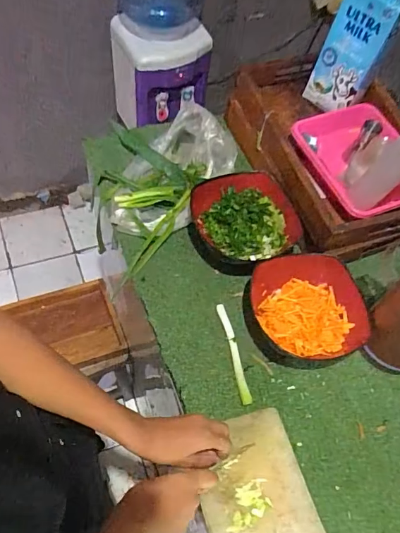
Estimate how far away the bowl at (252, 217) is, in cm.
73.3
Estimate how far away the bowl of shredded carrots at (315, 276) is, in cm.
66.4
